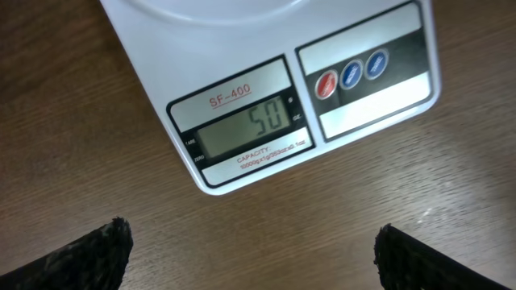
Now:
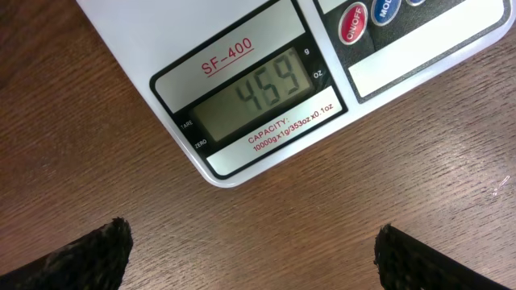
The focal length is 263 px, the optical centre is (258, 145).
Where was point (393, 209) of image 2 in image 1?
[343, 226]
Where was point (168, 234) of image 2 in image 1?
[157, 229]
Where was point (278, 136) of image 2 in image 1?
[260, 160]
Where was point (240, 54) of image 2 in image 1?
[240, 95]
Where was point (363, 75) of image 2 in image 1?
[330, 122]
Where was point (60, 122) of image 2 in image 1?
[79, 124]
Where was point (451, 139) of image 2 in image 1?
[391, 176]
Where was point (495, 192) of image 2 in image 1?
[419, 220]
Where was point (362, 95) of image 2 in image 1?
[328, 136]
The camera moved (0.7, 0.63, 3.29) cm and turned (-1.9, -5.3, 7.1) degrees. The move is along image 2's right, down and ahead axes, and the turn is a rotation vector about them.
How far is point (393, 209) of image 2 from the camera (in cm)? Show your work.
In image 1: (343, 226)
Lens distortion: small
Corrected for the turn = (343, 226) rotated by (1.9, 5.3, -7.1) degrees = (379, 206)
Shift in x = 379 - 393 = -14 px
Pixels from centre = 379 - 258 = 121 px
Depth = (focal length * move right - pixels from centre * move ahead) / shift = (263 * 0.7 - 121 * 3.29) / (-14) = (184.1 - 398.09) / (-14) = -213.99 / (-14) = 15.3 cm
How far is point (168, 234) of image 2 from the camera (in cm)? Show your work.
In image 1: (157, 229)
Lens distortion: small
Corrected for the turn = (157, 229) rotated by (1.9, 5.3, -7.1) degrees = (195, 227)
Shift in x = 195 - 168 = 27 px
Pixels from centre = 195 - 258 = -63 px
Depth = (focal length * move right - pixels from centre * move ahead) / shift = (263 * 0.7 - (-63) * 3.29) / 27 = (184.1 - (-207.27)) / 27 = 391.37 / 27 = 14.5 cm
